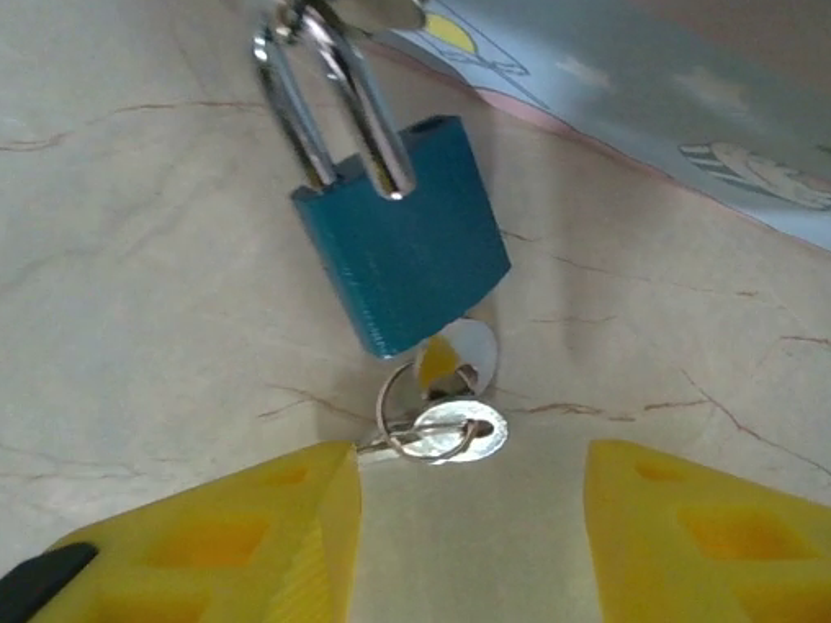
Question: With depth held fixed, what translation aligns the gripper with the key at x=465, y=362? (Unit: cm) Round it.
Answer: Left by 0 centimetres; up by 1 centimetre.

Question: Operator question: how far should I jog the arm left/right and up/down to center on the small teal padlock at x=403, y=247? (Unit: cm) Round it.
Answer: Left by 1 centimetre; up by 3 centimetres.

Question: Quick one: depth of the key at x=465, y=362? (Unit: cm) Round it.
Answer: Approximately 10 centimetres.

